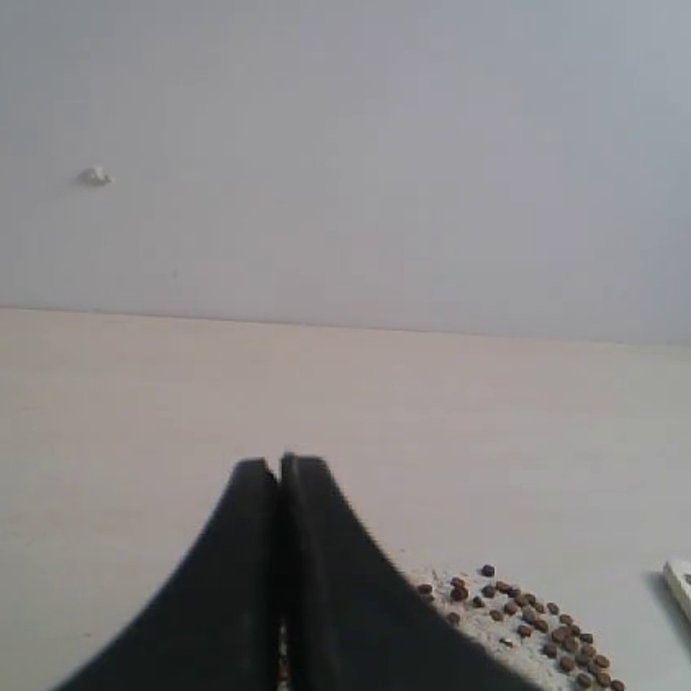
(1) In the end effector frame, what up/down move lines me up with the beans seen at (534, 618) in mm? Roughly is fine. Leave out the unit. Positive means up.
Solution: -269
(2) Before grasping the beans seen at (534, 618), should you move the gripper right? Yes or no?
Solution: yes
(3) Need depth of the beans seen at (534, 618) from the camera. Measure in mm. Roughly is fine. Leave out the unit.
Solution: 477
